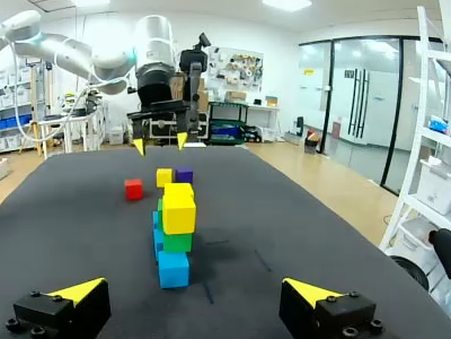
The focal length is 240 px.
**Dragging both straight at the camera, does the small red cube near (134,187) reach it before the yellow cube near (179,207)?
(A) yes
(B) no**
(B)

**With depth measured from the camera, does `depth(the small red cube near (134,187)) > depth(the yellow cube near (179,207))` hold?
(A) no
(B) yes**
(B)

**With x growing to the right, is centre_x minus the small red cube near (134,187)'s x greater than zero?
(A) no
(B) yes**
(B)

